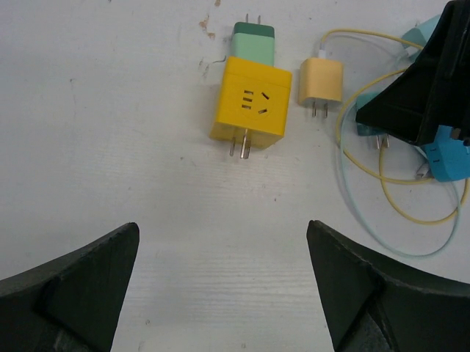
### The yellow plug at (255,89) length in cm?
8.8

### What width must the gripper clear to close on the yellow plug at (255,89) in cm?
5.8

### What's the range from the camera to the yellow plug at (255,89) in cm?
23.5

